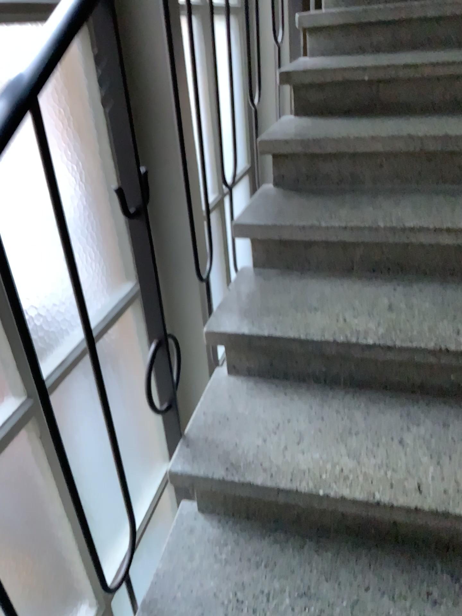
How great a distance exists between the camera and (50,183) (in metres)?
0.74

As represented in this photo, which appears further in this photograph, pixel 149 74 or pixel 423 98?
pixel 423 98

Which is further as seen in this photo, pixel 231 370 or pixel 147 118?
pixel 147 118

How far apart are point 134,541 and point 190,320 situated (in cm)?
82

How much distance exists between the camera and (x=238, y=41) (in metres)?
2.86

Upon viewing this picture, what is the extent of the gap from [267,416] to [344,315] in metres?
0.31

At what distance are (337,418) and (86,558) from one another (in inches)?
23.8

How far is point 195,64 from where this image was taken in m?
2.15

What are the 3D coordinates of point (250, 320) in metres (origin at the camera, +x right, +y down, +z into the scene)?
(0.05, 0.05, 1.30)

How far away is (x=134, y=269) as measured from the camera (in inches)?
44.0

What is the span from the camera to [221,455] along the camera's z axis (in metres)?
1.13

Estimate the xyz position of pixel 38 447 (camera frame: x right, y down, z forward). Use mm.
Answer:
(-485, 370, 1308)

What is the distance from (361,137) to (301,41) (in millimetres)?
743

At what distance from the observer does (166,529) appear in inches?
84.8

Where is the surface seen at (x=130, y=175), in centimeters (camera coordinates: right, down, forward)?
(-18, -22, 92)

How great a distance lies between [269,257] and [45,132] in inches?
29.4

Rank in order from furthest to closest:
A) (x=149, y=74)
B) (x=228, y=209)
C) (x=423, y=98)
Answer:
(x=228, y=209) → (x=423, y=98) → (x=149, y=74)

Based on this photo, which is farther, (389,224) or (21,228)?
(389,224)

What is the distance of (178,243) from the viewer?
6.05 feet

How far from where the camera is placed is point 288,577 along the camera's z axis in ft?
3.42

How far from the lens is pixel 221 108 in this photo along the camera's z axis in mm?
2832

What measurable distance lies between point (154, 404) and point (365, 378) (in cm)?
52

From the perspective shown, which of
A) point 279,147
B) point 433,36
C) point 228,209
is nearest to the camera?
point 279,147
